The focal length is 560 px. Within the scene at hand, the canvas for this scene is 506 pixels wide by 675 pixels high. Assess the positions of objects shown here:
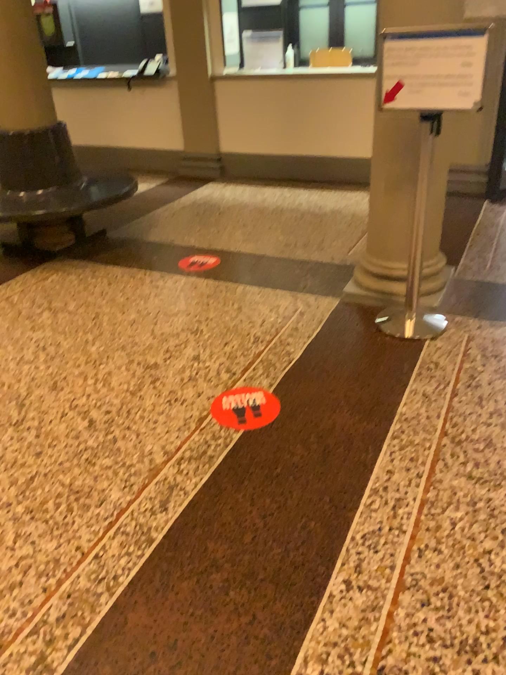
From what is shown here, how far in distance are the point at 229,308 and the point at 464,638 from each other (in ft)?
6.99

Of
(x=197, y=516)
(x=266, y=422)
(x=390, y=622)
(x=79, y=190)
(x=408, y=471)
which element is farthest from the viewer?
(x=79, y=190)

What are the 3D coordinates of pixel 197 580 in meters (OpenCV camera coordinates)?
(-0.16, 0.74, 1.65)

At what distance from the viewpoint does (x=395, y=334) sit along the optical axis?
9.37 ft

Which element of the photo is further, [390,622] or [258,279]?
[258,279]

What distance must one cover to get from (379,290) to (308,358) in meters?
0.67

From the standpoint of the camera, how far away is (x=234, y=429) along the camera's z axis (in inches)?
89.6

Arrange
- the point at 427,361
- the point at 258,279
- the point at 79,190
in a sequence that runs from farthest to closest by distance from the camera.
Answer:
1. the point at 79,190
2. the point at 258,279
3. the point at 427,361

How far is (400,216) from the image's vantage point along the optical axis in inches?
116

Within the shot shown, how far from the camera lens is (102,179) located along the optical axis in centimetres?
432

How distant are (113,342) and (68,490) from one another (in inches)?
42.7

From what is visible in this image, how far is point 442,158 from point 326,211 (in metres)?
2.00

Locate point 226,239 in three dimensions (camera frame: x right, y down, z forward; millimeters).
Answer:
(-196, -701, 4344)

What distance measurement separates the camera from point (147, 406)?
245 cm

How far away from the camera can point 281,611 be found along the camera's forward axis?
1547 millimetres

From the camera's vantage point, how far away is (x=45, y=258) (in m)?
4.15

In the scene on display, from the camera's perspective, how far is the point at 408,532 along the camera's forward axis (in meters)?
1.76

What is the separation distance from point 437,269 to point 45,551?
2.41 meters

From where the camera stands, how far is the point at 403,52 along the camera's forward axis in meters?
2.36

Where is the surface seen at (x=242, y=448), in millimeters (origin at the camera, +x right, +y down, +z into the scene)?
(-37, 459, 2176)

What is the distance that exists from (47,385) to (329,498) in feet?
4.78

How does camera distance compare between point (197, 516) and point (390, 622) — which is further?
point (197, 516)
